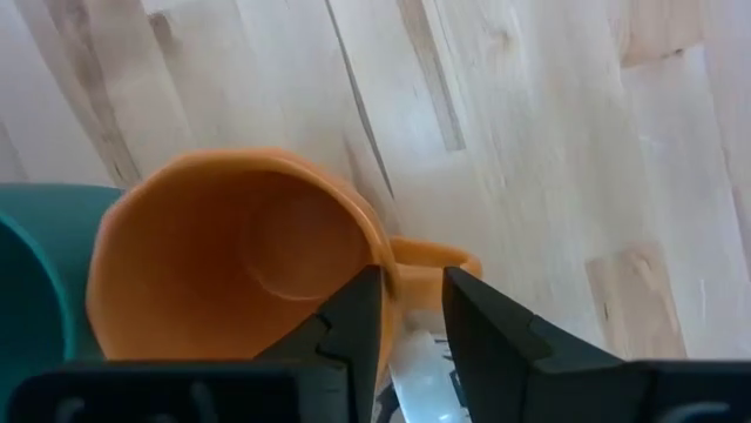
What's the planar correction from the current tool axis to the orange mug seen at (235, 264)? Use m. 0.079 meters left and 0.029 meters down
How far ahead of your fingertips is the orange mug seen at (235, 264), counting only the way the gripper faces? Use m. 0.066 meters
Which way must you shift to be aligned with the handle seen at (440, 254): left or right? right
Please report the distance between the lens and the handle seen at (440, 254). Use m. 0.148 meters
